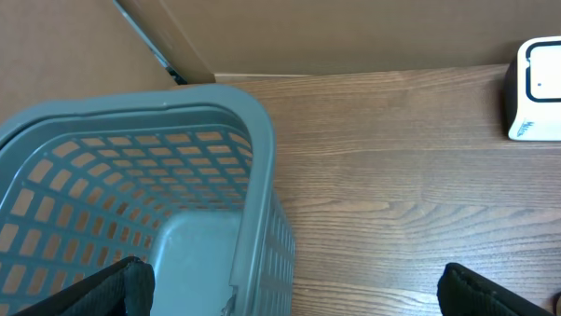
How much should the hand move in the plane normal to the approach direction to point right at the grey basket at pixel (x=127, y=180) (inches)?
Left by 8.5 in / down by 4.5 in
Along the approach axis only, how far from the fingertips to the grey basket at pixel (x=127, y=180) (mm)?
274 mm
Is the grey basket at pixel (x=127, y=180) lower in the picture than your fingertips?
No
